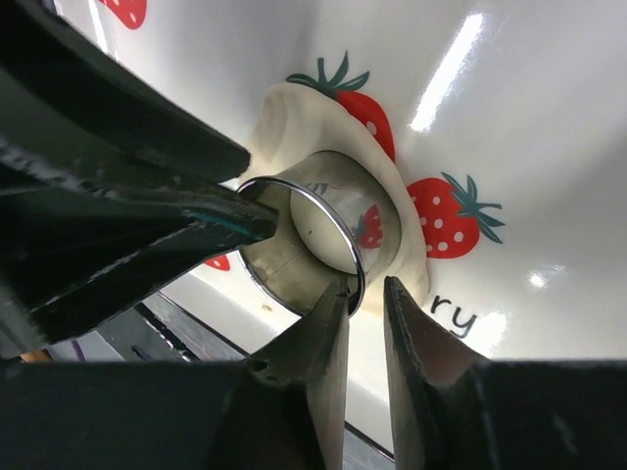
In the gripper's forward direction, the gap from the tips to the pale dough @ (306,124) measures 55 millimeters.
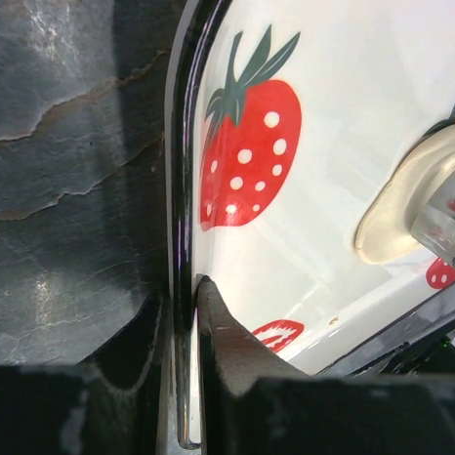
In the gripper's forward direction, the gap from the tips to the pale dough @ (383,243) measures 56 millimeters.
